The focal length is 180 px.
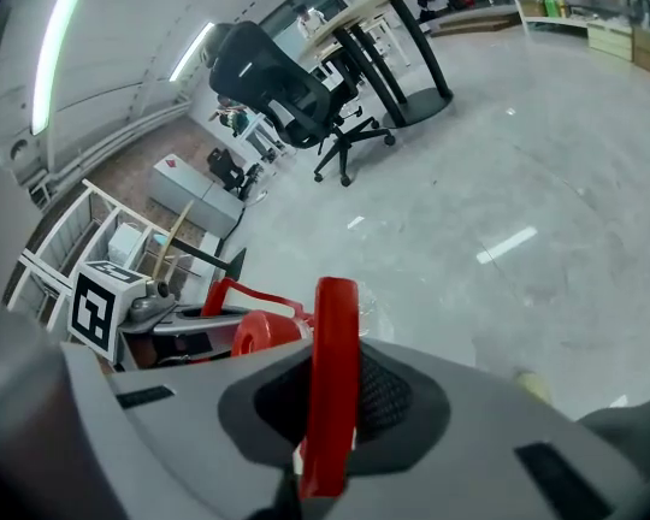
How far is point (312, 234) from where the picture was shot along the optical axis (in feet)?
3.759

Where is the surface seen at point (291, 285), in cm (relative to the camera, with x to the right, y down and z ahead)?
(-19.5, 15.3, 105.8)

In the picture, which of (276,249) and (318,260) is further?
(276,249)

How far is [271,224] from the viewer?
1.744m

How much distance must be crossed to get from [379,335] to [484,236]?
475 mm

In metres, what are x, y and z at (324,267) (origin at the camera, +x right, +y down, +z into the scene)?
(-0.003, 0.040, 0.926)

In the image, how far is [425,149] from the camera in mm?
771

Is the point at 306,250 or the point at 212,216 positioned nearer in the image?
the point at 306,250

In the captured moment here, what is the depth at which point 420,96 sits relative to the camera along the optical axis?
0.977 meters

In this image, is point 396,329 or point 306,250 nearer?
point 396,329

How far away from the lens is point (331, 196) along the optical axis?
1.190 m

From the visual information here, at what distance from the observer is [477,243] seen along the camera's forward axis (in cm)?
46.3

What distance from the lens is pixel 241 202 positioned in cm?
300.2

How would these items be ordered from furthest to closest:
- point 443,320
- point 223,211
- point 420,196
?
point 223,211 → point 420,196 → point 443,320

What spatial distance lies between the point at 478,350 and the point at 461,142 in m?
0.881

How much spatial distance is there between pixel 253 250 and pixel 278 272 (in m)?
0.694

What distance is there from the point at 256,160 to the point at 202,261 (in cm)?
176.6

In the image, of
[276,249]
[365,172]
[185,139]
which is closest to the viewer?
[365,172]

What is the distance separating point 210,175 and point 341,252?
161.66 inches

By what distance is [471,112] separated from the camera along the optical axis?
0.635 metres

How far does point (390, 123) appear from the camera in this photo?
1.091 m

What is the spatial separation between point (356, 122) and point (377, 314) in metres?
1.811

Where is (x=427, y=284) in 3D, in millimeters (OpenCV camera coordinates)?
(332, 83, 534)
